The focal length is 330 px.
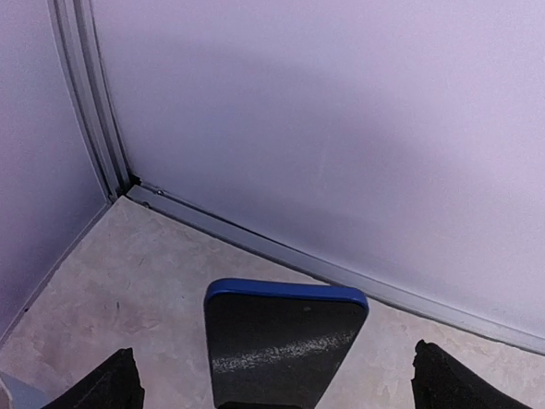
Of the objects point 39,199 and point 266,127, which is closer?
point 266,127

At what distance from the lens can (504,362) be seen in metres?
0.266

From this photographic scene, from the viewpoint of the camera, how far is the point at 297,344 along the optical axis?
0.460 feet

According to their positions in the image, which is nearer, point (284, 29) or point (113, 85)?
point (284, 29)

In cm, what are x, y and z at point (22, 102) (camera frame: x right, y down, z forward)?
(-23.8, -9.7, 23.7)

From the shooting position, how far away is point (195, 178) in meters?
0.352

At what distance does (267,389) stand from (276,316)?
0.075m

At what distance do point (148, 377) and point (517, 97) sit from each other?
0.356 metres

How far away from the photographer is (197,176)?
1.147ft

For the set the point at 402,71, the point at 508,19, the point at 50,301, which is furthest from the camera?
the point at 50,301

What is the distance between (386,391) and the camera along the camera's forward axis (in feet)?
0.824

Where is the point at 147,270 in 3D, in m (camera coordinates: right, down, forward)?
(-0.128, 0.068, 0.314)

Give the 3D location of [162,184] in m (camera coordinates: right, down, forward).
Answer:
(-0.137, -0.025, 0.391)

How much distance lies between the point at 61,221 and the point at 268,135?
0.274 m

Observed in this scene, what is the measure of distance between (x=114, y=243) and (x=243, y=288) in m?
0.261

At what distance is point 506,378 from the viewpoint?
25.4cm

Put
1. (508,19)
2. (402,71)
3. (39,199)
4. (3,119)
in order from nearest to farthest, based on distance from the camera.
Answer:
(508,19), (402,71), (3,119), (39,199)

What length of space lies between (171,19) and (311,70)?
121mm

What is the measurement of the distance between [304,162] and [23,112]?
274 mm

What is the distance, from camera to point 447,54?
0.548ft

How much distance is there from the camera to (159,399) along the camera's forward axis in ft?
0.762

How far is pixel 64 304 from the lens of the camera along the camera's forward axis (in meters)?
0.275

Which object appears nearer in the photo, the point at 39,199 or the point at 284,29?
the point at 284,29
